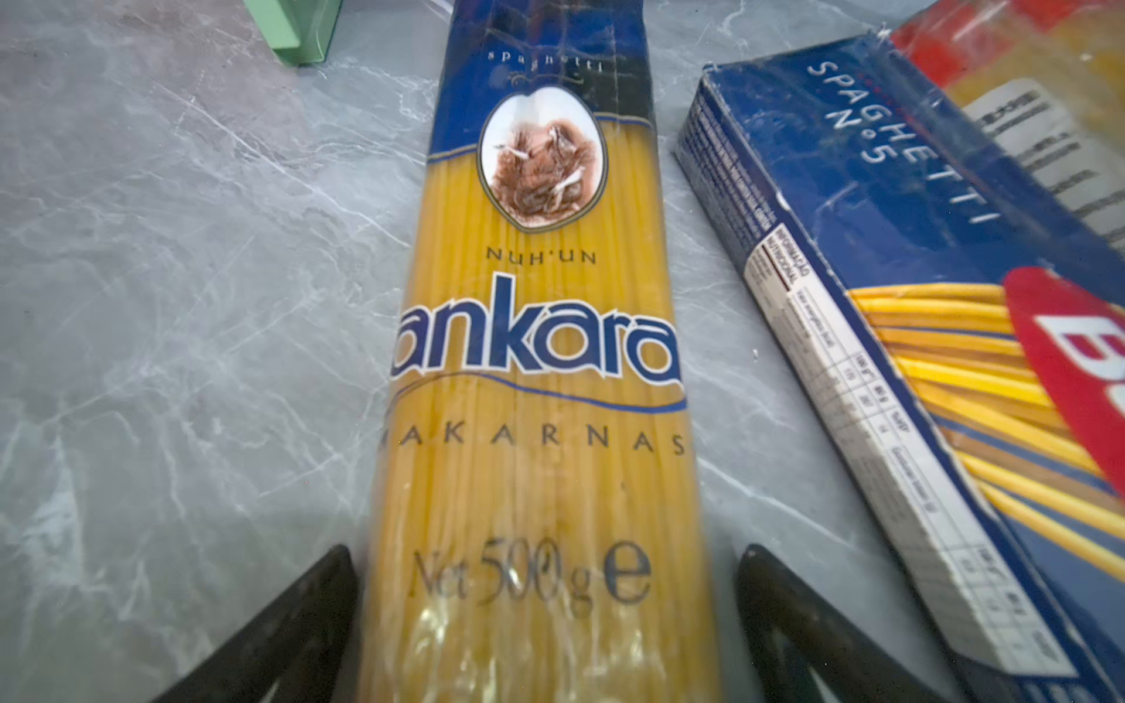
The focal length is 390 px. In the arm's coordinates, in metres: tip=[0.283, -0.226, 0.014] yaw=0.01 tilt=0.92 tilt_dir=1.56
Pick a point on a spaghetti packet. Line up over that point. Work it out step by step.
Spaghetti packet: pixel (541, 589)
Spot straight below the gripper: (545, 572)
Offset right in the image ≈ -0.001 m
Offset up in the image ≈ -0.002 m
Image right, in the arm's axes = (cos(yaw), sin(yaw)) = (cos(0.01), sin(0.01)) = (1.000, 0.010)
Image up, in the arm's axes = (-sin(yaw), cos(yaw)) = (-0.010, 1.000)
Move = offset right * image right + offset up * image up = -0.001 * (1.000, 0.010) + (-0.002) * (-0.010, 1.000) = (-0.001, -0.002) m
Target = tip + move = (0.283, -0.226) + (-0.001, -0.002) = (0.282, -0.228) m
Distance to move = sqrt((-0.001)^2 + (-0.002)^2) = 0.002 m
Lined up before moving (within 0.02 m)? 0.002 < 0.02, so yes
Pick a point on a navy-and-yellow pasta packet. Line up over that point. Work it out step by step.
Navy-and-yellow pasta packet: pixel (939, 294)
Spot straight below the gripper: (545, 572)
Offset right in the image ≈ 0.087 m
Offset up in the image ≈ 0.051 m
Image right, in the arm's axes = (cos(yaw), sin(yaw)) = (cos(0.01), sin(0.01)) = (1.000, 0.010)
Image up, in the arm's axes = (-sin(yaw), cos(yaw)) = (-0.010, 1.000)
Move = offset right * image right + offset up * image up = 0.087 * (1.000, 0.010) + 0.051 * (-0.010, 1.000) = (0.086, 0.052) m
Target = tip + move = (0.283, -0.226) + (0.086, 0.052) = (0.369, -0.174) m
Distance to move = sqrt(0.086^2 + 0.052^2) = 0.100 m
Lined up before moving (within 0.02 m)? 0.100 >= 0.02, so no
